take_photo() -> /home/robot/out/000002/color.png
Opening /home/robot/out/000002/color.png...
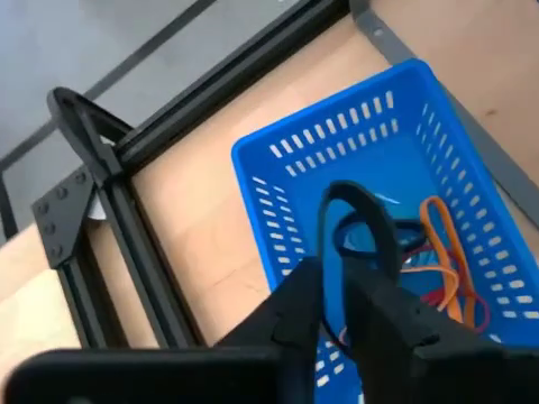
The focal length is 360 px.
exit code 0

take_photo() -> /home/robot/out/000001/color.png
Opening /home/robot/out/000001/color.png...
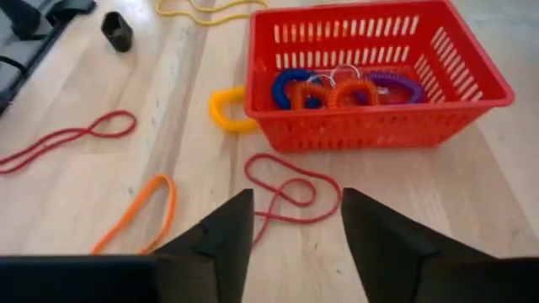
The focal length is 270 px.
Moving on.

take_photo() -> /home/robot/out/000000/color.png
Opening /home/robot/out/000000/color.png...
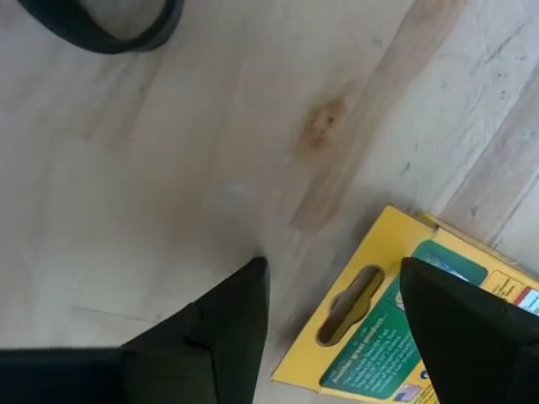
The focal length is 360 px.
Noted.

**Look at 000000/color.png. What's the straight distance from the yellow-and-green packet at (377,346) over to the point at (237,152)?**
About 8.0 centimeters.

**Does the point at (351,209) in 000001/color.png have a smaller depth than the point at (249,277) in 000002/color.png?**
Yes.

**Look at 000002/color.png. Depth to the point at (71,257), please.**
About 26.9 centimeters.

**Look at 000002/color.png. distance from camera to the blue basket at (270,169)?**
About 21.9 centimeters.

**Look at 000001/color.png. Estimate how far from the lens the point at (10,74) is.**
About 28.8 centimeters.

